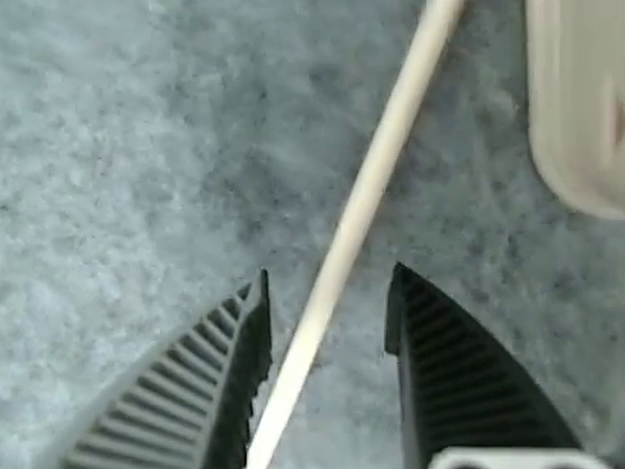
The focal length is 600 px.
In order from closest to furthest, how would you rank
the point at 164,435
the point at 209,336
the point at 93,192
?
the point at 164,435, the point at 209,336, the point at 93,192

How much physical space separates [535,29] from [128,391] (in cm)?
9.6

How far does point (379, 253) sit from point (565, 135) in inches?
1.73

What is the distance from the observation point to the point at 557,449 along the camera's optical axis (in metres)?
0.081

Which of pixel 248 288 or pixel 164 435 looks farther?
pixel 248 288

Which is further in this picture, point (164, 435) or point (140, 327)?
point (140, 327)

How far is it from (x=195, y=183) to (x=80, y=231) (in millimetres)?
28

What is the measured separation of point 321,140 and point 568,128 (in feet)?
0.157

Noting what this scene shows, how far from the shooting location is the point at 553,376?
0.132 meters

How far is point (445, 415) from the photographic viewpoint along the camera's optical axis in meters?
0.089

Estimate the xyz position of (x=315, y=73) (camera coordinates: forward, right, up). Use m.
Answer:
(0.119, 0.001, 0.032)

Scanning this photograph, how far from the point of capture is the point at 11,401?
0.473 feet

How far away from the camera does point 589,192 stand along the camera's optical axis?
0.118 m

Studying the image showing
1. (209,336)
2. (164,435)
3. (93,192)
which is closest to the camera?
(164,435)

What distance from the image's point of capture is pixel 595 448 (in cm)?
13.5

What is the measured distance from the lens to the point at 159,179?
128mm

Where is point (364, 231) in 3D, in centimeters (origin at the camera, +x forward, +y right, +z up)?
(12.7, 1.1, 0.1)

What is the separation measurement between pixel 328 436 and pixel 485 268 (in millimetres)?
53

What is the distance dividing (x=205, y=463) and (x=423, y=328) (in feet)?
0.148

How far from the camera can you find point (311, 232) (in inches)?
5.04

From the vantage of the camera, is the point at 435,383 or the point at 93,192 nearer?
the point at 435,383

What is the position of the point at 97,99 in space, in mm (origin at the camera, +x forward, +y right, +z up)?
(124, -44, 28)

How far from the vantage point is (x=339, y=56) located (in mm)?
118
